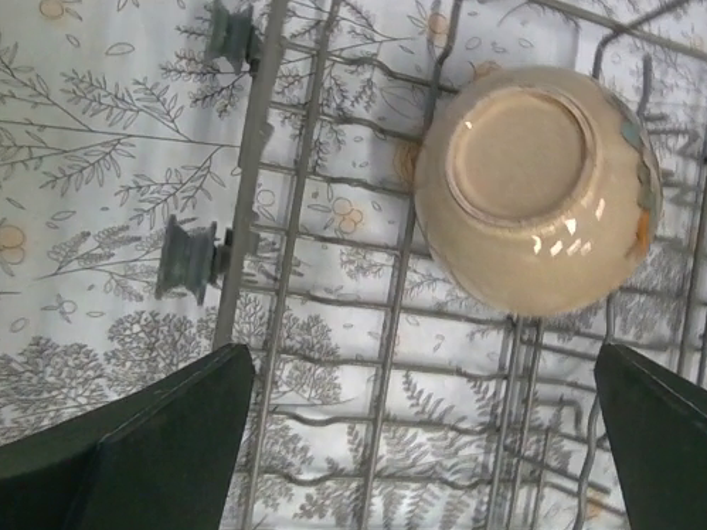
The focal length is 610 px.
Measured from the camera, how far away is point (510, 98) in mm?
234

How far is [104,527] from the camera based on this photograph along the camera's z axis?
8.6 centimetres

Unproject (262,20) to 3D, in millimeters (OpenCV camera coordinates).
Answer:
(-41, -114, 292)

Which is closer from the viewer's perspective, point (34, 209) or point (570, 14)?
point (34, 209)

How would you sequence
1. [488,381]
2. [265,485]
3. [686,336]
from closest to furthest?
[265,485] → [488,381] → [686,336]

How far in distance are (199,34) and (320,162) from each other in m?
0.078

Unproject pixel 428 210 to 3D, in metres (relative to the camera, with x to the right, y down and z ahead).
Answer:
(0.032, -0.023, 0.257)

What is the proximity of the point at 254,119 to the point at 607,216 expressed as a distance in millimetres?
135

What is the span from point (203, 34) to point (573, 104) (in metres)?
0.170

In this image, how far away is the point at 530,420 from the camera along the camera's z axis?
332 millimetres

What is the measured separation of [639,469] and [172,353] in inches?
8.90

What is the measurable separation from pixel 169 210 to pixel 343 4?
12.9 cm

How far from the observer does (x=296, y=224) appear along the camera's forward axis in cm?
29.9

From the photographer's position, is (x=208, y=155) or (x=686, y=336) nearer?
(x=208, y=155)

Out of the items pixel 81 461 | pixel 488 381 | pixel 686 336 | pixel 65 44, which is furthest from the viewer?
pixel 686 336

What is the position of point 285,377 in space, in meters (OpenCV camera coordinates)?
(-0.032, 0.055, 0.303)

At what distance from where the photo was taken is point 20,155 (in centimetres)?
27.6

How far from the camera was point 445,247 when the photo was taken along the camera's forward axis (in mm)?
254

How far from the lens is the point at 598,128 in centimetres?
22.1

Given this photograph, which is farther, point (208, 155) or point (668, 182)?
point (668, 182)

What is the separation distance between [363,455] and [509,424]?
0.083 metres

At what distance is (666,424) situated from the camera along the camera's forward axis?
0.323ft

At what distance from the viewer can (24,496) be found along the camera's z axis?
70 millimetres
